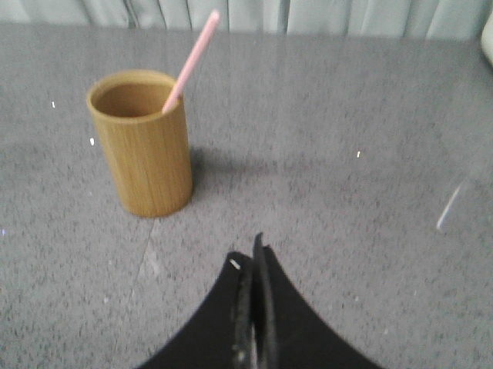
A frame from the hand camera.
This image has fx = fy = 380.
In gripper-forward terms, how far away is the cup at pixel x=144, y=142 from the tips?
~21.5 cm
Which direction and how far sideways to align the fingertips with the pale pink chopstick at pixel x=206, y=34?
left: 3.4 cm
Determine the left-right offset of the cup at pixel x=144, y=142 from the fingertips.
left: 9.0 cm
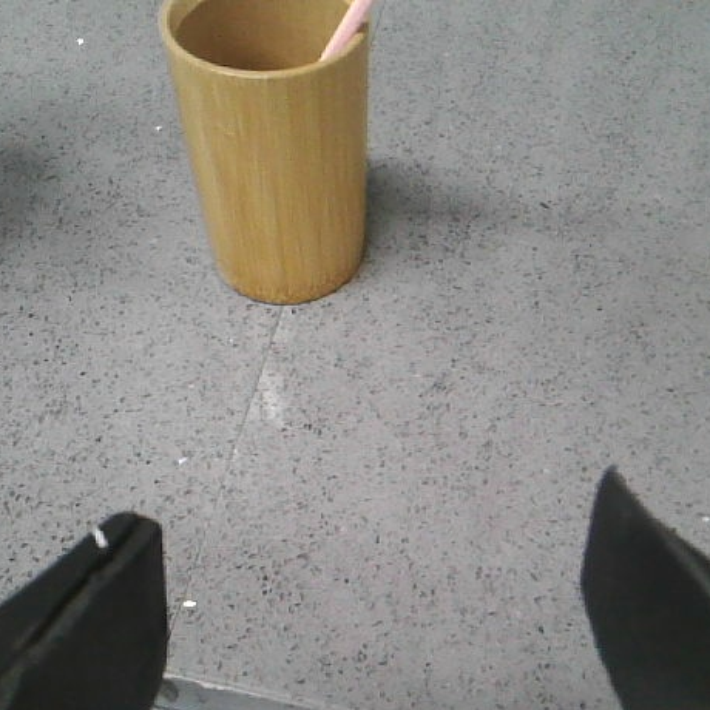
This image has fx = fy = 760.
In gripper-forward terms, how far away is the pale pink chopstick at pixel x=348, y=31 from the tips?
~21.4 cm
Which direction and how far sideways to align the fingertips with the pale pink chopstick at pixel x=348, y=31?
left: 0.7 cm
Determine the left-right offset of the cup at pixel x=272, y=114 from the fingertips.
left: 3.6 cm
